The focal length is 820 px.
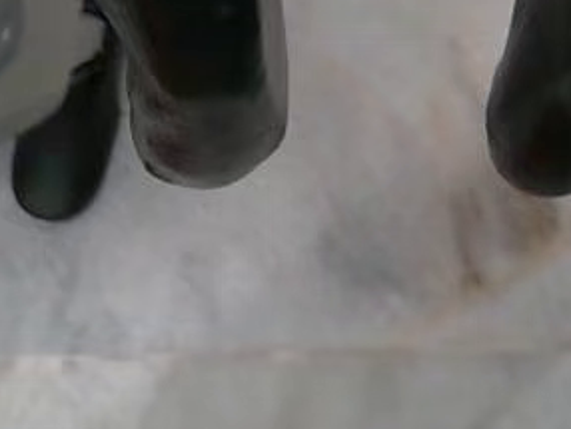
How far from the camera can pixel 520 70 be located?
86 mm

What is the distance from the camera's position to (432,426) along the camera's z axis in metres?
0.64

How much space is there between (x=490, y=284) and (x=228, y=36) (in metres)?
0.61

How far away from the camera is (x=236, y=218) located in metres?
0.64

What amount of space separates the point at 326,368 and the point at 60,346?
0.20 m

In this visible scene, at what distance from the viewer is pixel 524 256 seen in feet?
2.13

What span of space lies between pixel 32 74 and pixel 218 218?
327 millimetres

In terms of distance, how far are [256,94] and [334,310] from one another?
572mm

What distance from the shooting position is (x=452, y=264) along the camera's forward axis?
646 millimetres

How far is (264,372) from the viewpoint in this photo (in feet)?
2.09

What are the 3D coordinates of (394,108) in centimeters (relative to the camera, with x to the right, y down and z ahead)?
(8.8, -8.6, 64.8)

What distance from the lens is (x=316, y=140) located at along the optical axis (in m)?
0.65

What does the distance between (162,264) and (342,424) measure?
185 mm

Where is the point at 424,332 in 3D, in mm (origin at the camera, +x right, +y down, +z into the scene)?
(109, 92, 640)

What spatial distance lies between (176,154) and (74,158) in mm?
502

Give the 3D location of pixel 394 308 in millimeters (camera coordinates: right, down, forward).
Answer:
(86, 73, 641)

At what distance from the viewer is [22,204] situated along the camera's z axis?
1.943 ft

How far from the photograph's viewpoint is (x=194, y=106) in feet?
0.25
